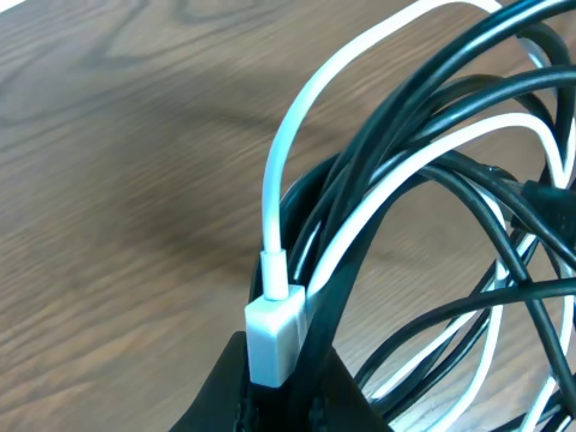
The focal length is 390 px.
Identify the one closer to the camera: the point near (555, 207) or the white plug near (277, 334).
The white plug

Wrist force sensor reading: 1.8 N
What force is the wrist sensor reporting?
The wrist sensor is reporting a force of 1.8 N.

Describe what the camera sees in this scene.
A tangled bundle of black and white cables is seen close up, with a white connector near the dark shapes at the bottom edge. Behind it is a brown surface with a wood grain pattern.

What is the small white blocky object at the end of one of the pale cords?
It is a cable connector.

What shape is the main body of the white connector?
Roughly a rectangular box

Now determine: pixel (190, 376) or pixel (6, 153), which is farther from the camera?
Pixel (6, 153)

